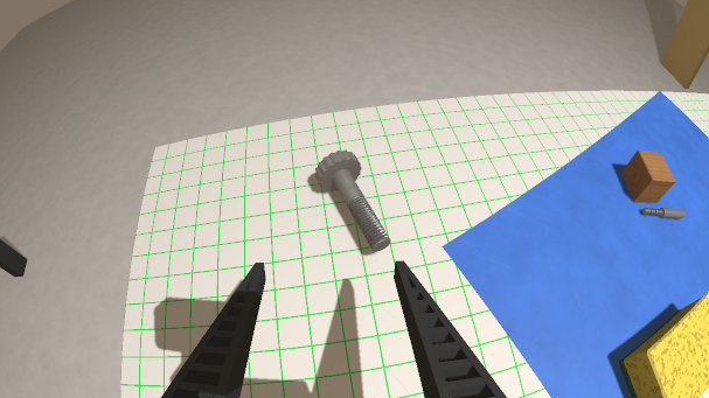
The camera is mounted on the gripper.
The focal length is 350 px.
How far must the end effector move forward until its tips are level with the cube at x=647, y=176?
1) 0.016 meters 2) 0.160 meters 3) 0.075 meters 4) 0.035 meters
3) 0.075 meters
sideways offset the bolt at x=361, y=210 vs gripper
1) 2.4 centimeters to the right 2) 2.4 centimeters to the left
1) 2.4 centimeters to the right
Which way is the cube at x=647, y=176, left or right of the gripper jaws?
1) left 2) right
2) right
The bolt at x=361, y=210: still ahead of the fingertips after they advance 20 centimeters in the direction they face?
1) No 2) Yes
1) No
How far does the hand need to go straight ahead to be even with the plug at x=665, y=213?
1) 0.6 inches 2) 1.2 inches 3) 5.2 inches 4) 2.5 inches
4) 2.5 inches
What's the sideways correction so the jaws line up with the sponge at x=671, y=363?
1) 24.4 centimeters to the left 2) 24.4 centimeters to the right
2) 24.4 centimeters to the right
